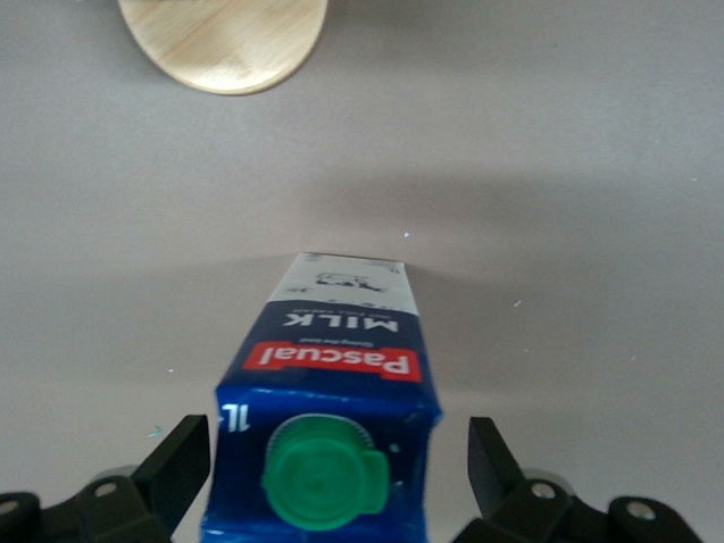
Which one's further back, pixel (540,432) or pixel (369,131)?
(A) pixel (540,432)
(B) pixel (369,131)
A
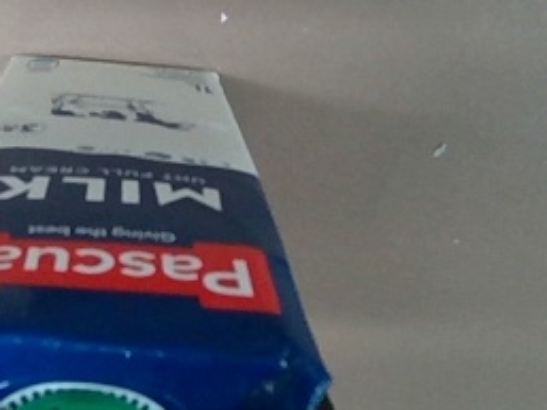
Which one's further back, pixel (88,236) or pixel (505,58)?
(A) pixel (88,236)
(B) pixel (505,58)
B
